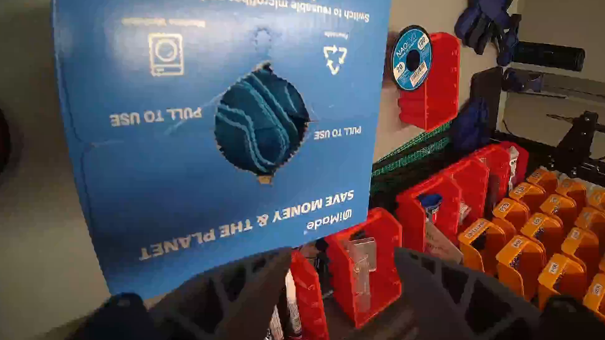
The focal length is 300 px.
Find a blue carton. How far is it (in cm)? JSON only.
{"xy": [219, 63], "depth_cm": 14.0}
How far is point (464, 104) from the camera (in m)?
0.737
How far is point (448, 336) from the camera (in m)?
0.081
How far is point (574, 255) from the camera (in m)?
0.528
